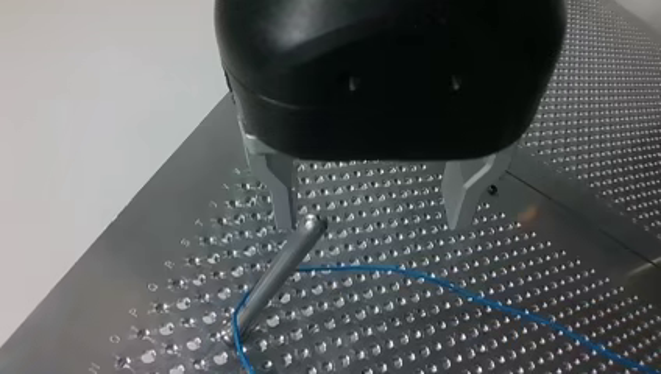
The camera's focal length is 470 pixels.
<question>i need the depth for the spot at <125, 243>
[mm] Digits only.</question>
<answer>330</answer>
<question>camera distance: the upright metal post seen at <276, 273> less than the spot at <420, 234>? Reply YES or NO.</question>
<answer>YES</answer>
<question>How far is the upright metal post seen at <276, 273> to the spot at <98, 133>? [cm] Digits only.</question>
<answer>21.5</answer>
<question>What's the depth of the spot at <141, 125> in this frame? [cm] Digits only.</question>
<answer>38.6</answer>
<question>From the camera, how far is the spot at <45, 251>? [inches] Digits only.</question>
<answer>12.1</answer>
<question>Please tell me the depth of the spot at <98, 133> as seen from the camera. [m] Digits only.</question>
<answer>0.367</answer>
